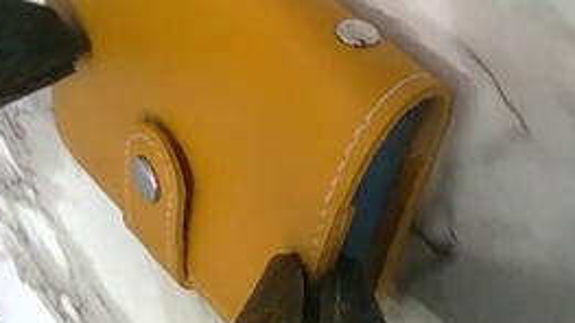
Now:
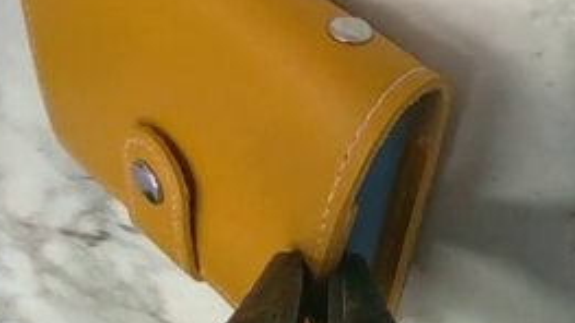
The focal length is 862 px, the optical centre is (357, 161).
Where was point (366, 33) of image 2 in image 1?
moved
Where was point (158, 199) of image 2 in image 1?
moved
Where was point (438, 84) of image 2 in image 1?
moved
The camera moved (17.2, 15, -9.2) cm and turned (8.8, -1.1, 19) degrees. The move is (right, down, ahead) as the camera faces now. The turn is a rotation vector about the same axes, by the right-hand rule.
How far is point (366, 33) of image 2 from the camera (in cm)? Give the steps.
In image 1: it moved, so can't triangulate
Estimated depth ~ 13.1 cm
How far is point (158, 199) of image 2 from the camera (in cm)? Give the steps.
In image 1: it moved, so can't triangulate
Estimated depth ~ 17.2 cm
